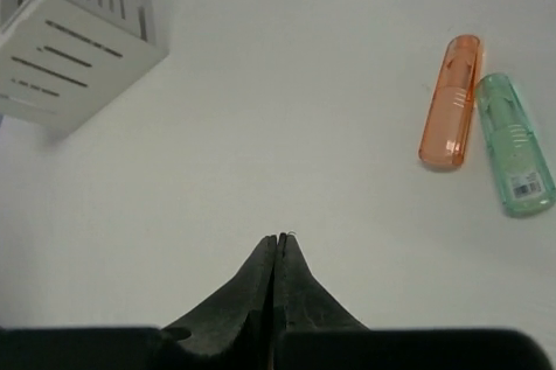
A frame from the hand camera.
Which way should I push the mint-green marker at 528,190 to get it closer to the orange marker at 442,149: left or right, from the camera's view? left
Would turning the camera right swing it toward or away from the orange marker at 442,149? toward
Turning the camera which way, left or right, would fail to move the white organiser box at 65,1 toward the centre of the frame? right
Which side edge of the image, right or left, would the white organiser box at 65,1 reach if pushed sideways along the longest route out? right
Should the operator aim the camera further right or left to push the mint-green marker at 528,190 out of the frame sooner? left
